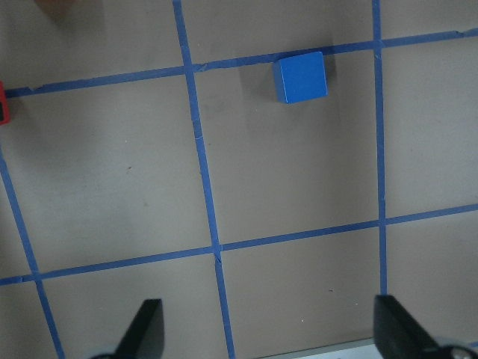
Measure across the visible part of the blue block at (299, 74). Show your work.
Actual size ≈ 5.0 cm
Opposite edges: (296, 56), (304, 100)
Size in pixels = sqrt((304 - 296)^2 + (100 - 56)^2) = 45 px
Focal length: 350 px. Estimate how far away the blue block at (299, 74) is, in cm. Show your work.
Depth = focal length * actual size / size in pixels = 350 * 5.0 / 45 = 38.9 cm
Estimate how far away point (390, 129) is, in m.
0.464
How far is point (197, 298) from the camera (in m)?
0.502
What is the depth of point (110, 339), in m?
0.506
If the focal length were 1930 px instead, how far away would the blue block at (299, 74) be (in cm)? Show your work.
Depth = focal length * actual size / size in pixels = 1930 * 5.0 / 45 = 214.4 cm
